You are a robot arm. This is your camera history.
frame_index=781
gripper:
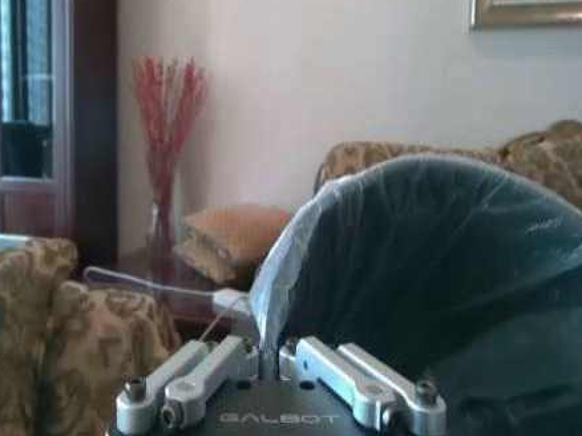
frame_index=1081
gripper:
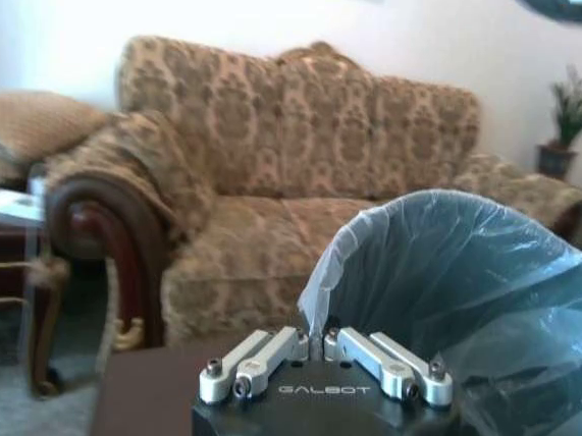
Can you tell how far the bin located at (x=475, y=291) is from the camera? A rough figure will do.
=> around 1 ft
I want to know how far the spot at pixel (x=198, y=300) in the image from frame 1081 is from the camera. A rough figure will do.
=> around 4 ft
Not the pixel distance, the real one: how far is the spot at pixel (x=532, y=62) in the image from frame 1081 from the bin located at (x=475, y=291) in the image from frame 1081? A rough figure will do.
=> around 10 ft
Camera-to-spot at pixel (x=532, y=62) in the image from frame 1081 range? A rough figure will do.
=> around 8 ft
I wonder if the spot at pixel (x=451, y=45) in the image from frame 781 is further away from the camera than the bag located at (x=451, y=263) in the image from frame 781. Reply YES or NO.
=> YES
